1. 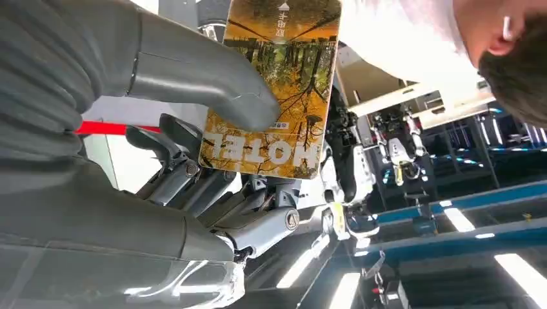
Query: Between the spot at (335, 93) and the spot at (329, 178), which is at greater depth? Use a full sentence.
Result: As for the spot at (335, 93) and the spot at (329, 178), the farther away is the spot at (335, 93).
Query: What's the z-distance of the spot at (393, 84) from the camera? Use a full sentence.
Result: The picture puts the spot at (393, 84) at a depth of 2.18 m.
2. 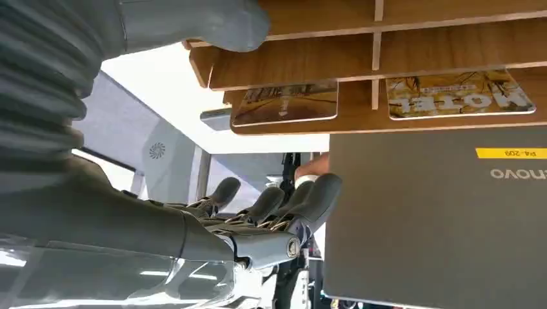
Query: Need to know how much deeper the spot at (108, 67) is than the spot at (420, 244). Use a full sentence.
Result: The extra depth of the spot at (108, 67) over the spot at (420, 244) is 0.13 m.
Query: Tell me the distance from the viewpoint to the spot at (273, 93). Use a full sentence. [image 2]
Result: From the lens, the spot at (273, 93) is about 0.16 m away.
